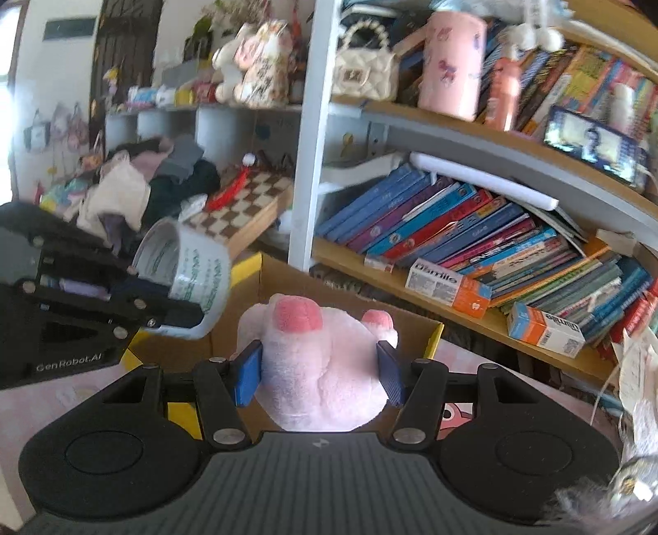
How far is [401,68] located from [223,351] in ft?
1.70

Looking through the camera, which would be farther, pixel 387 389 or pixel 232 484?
pixel 387 389

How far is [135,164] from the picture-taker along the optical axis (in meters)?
0.56

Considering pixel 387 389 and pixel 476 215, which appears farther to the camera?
pixel 476 215

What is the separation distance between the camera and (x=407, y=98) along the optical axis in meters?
0.43

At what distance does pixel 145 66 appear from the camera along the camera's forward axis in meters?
1.13

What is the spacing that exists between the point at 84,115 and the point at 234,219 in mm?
2318

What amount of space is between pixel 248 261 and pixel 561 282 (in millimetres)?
495

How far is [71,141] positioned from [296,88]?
7.437 feet

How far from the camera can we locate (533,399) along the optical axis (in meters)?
0.06

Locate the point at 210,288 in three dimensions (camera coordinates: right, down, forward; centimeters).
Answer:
(-6.9, 0.9, 18.9)

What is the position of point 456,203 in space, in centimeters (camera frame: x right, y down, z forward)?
(23.2, -11.8, 46.9)

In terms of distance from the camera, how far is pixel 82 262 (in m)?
0.13

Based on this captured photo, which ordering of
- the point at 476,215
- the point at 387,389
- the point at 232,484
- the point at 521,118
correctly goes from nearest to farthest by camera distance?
the point at 232,484, the point at 387,389, the point at 521,118, the point at 476,215

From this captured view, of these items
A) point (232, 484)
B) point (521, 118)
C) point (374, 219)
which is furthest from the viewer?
point (374, 219)

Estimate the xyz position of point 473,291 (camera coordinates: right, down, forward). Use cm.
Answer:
(25.4, 2.8, 45.6)

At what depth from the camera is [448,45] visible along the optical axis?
29.9cm

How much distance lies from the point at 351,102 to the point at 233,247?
31.7 centimetres

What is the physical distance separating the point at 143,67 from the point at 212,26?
24.28 inches

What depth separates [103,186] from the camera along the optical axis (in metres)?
0.46

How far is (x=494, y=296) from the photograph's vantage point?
1.552 feet

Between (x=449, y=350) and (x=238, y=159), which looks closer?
(x=449, y=350)

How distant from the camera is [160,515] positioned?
31mm
